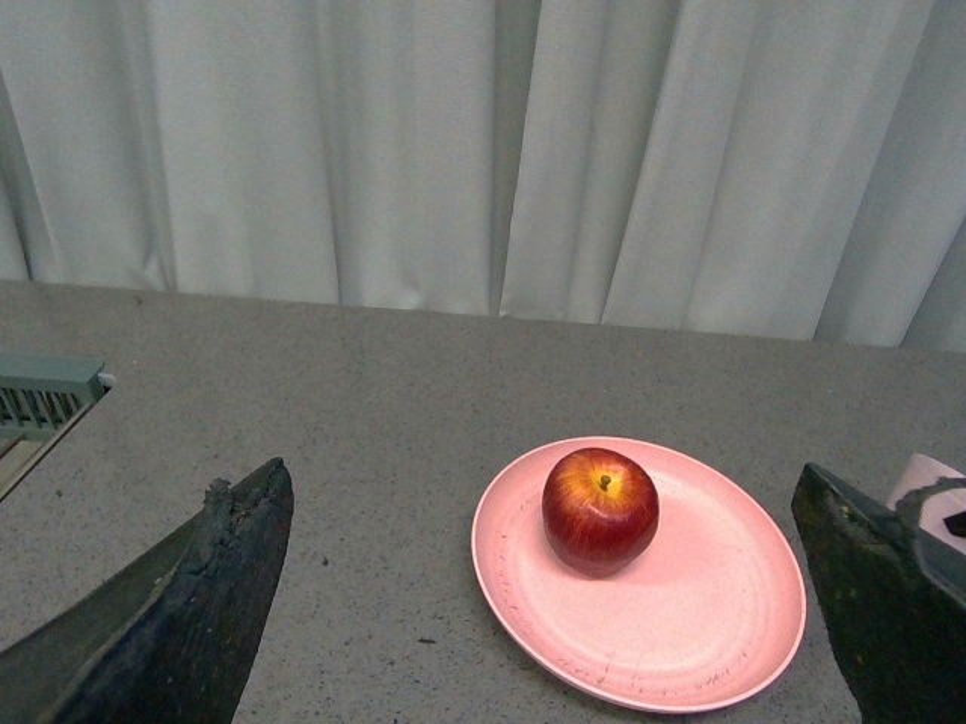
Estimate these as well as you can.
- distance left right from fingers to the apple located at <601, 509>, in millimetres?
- 67 mm right
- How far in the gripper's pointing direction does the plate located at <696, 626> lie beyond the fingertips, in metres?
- 0.178 m
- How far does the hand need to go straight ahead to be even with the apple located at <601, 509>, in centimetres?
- 21.3 cm
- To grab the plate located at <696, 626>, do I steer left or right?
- right
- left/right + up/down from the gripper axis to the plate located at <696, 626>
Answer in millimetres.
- 131 mm right, 276 mm down
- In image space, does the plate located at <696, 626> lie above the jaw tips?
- no
